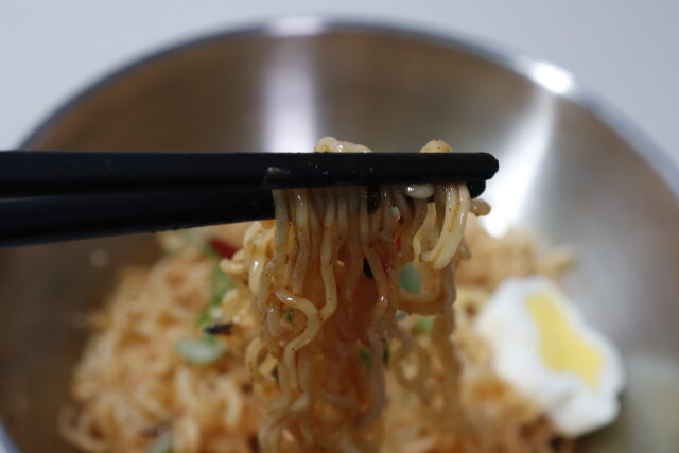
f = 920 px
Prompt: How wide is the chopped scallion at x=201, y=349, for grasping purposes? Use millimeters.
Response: 7 mm

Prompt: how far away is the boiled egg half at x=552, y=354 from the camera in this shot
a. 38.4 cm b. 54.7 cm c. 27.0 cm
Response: c.

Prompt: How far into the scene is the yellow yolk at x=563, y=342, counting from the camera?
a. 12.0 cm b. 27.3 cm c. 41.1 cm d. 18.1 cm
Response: b.

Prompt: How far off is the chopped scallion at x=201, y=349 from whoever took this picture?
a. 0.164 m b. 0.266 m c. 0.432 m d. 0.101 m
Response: b.

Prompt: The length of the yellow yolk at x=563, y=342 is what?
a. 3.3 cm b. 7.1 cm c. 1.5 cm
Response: a.

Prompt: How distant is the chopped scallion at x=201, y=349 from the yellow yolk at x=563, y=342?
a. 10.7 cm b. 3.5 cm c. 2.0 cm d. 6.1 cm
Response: a.

